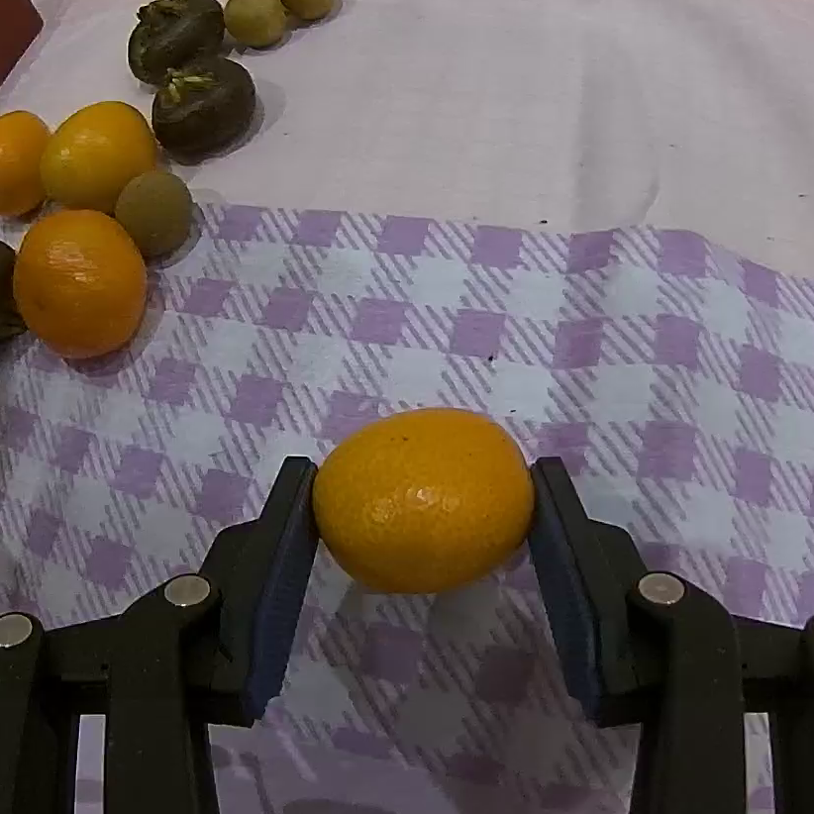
Input: If the image were mirrored left-to-right, which side would the orange at <423, 501> be on relative to the dark brown fruit at <203, 108>, right or left?
Output: Left.
Input: If the orange at <423, 501> is tapped gently on its left side as the camera sees it, so it shifts a bit, are the dark brown fruit at <203, 108> and the orange at <423, 501> closer together or further apart afterwards?
Output: Further apart.
